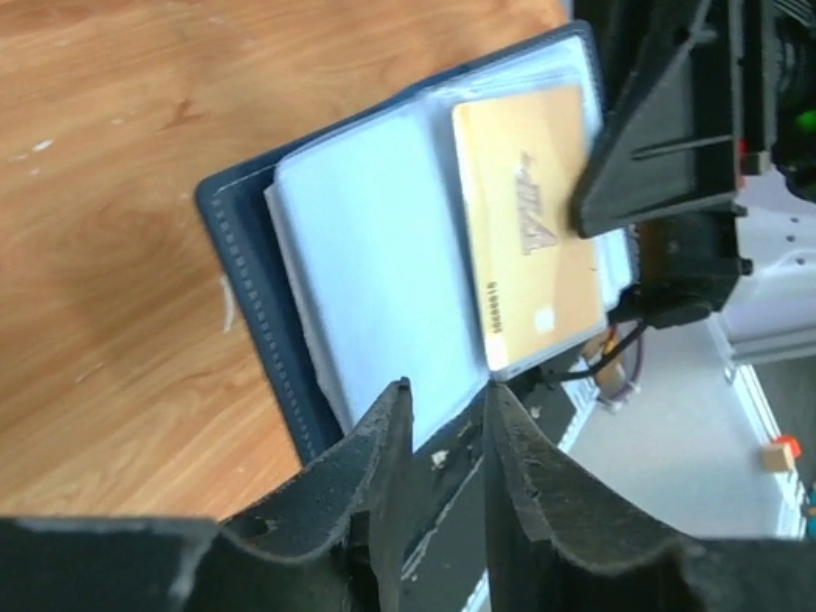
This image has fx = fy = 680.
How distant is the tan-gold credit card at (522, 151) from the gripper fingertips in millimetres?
~99 millimetres
